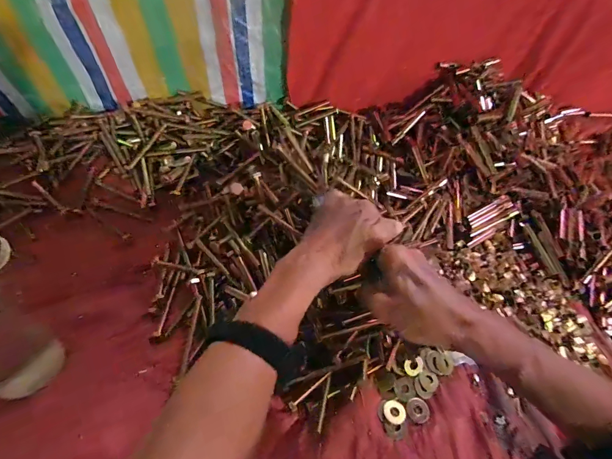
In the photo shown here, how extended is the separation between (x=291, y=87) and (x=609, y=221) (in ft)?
1.800

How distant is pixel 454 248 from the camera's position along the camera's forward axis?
1.700ft

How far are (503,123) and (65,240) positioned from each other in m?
0.676

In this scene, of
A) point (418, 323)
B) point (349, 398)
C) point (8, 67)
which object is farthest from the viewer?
point (8, 67)

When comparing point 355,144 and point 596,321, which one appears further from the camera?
point 355,144

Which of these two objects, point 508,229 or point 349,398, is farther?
point 508,229

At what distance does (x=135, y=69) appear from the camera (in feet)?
1.911

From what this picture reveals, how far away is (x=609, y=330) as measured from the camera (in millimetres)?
463

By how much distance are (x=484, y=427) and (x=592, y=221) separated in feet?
1.149

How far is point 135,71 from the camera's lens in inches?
23.05

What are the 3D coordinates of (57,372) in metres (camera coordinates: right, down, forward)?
(-0.249, 0.144, 0.343)

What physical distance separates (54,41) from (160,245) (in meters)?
0.369

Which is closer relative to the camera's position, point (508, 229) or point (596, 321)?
point (596, 321)

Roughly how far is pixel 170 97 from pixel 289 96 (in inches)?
8.60

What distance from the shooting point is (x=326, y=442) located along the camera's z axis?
36.4cm

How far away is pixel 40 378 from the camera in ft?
1.077

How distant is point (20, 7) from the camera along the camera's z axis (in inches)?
19.50

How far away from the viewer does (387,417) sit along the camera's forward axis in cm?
38.1

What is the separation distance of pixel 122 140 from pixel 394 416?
0.596m

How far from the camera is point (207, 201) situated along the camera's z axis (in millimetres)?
535

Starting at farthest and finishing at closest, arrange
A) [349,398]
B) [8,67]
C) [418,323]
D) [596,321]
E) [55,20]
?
[8,67], [55,20], [596,321], [349,398], [418,323]

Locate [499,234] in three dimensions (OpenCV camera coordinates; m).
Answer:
(0.303, 0.007, 0.535)

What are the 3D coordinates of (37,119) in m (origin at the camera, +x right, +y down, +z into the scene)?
(-0.484, -0.198, 0.616)
